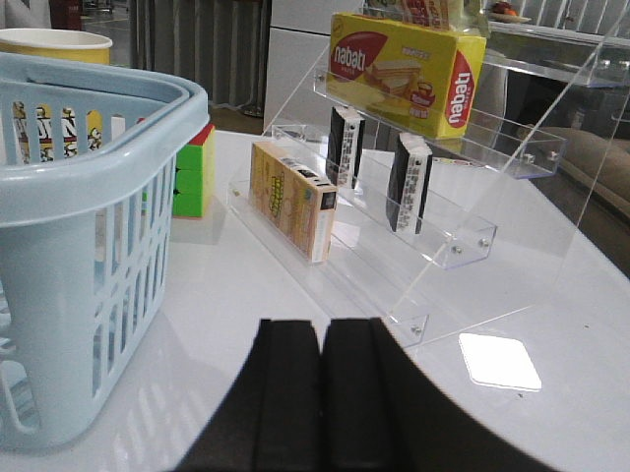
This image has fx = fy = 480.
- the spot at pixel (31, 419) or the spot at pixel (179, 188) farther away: the spot at pixel (179, 188)
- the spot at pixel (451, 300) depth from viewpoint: 0.477 m
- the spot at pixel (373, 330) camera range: 0.107 m
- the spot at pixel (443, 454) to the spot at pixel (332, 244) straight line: 0.478 m
